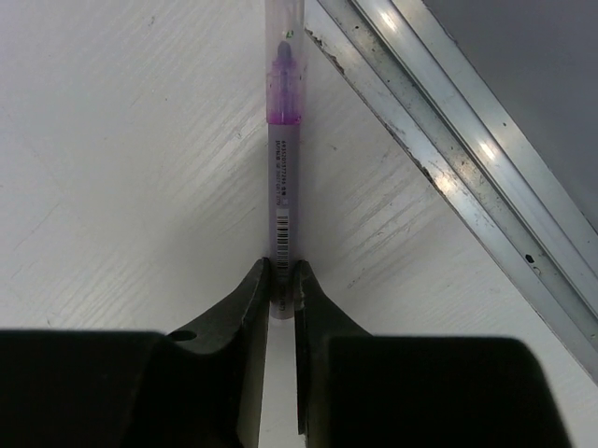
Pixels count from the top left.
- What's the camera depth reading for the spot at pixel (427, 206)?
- 13.8 cm.
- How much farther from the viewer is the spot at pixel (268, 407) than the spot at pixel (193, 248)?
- 2.7 cm.
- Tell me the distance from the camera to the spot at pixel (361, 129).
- 13.0 cm.
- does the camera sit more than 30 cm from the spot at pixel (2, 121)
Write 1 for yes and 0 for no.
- 0
